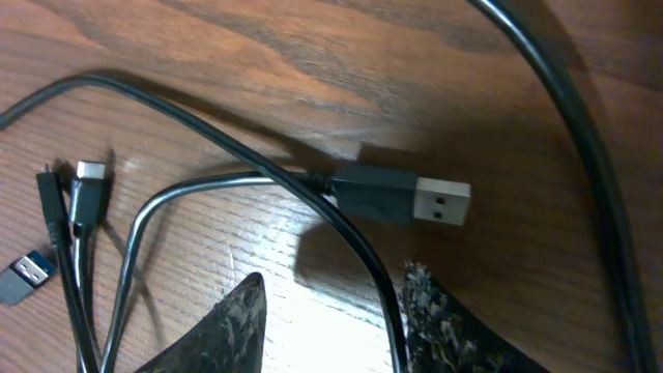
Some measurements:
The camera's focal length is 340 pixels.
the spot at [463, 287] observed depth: 0.093 m
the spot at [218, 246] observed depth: 0.118 m
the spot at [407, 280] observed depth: 0.097 m
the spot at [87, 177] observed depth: 0.126 m
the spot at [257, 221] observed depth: 0.111 m
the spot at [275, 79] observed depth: 0.103 m
